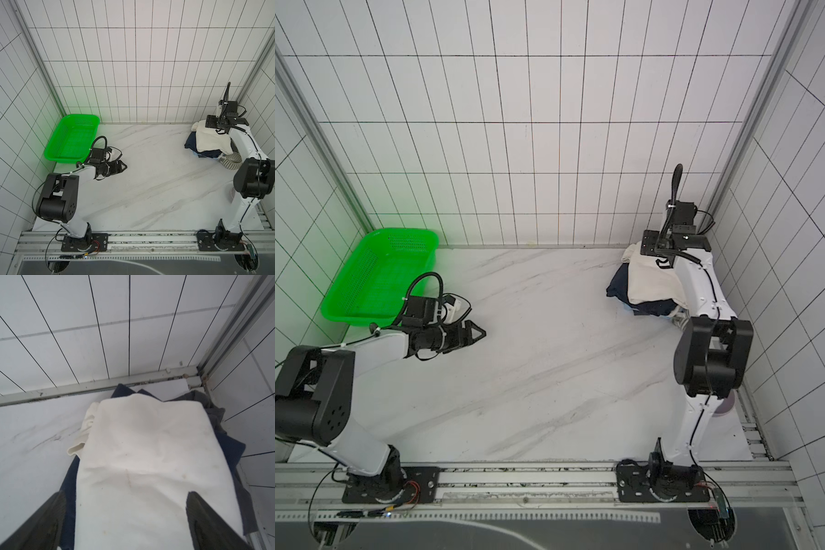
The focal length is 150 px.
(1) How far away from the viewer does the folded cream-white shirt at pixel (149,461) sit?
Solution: Approximately 20.3 cm
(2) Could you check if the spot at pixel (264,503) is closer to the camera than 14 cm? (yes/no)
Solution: No
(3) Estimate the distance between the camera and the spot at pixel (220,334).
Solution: Approximately 31.6 cm
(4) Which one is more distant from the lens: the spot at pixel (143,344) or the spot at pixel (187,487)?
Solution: The spot at pixel (143,344)
